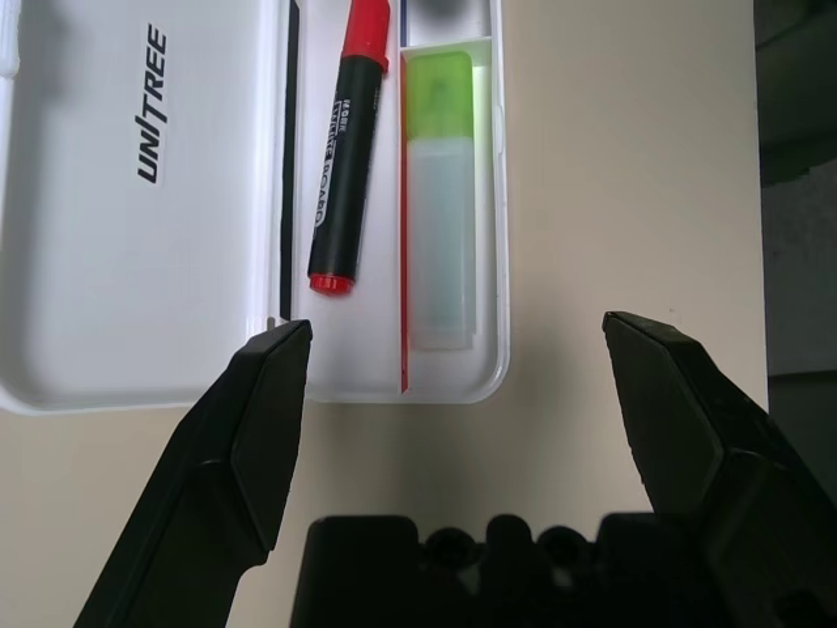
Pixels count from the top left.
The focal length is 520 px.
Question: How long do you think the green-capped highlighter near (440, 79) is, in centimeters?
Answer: 11.1

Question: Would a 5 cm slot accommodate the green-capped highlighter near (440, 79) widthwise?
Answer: yes

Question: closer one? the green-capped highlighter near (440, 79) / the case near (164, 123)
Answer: case

